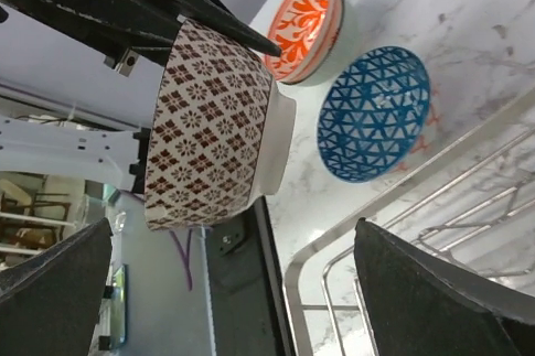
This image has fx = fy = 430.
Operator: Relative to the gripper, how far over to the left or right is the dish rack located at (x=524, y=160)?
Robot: Best guess: 20.4 cm right.
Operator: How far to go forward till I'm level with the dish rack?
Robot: Still 11.8 cm.
